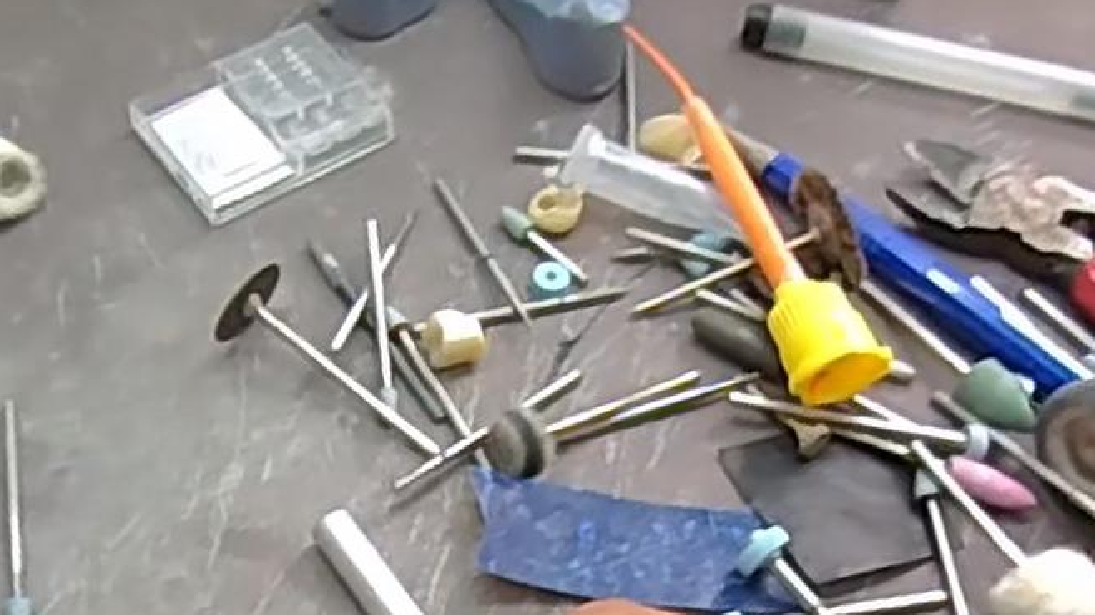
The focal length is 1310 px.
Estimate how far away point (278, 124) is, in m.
0.27
